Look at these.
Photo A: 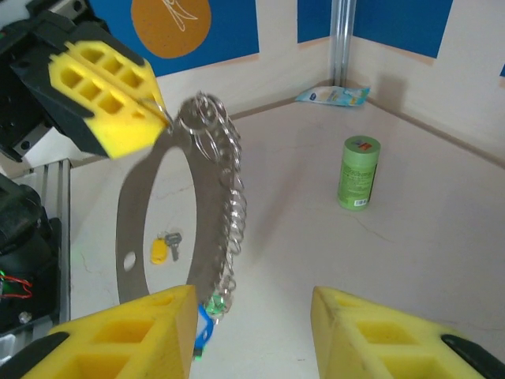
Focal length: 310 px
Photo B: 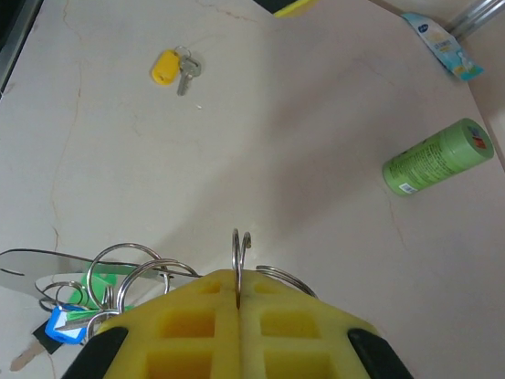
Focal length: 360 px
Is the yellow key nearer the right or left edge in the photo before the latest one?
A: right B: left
B
